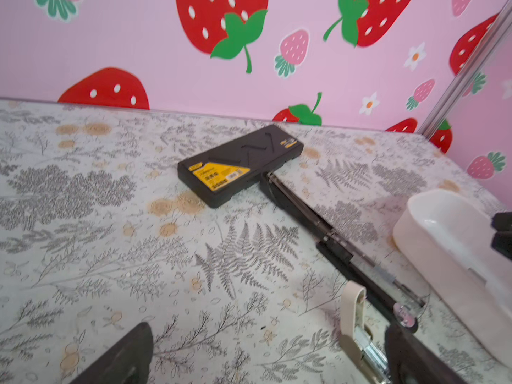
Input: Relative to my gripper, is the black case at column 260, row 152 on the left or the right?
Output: left
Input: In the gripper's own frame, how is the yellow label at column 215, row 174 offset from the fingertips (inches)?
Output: left 3.2in; down 1.8in; forward 11.1in
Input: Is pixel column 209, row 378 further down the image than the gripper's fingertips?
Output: yes
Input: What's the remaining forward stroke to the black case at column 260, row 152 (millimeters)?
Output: 364mm
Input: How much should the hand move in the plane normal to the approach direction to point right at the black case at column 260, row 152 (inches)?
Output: left 0.6in; down 1.5in
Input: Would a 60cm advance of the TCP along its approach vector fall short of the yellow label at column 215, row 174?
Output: no
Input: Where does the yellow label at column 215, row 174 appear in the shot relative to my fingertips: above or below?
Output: above
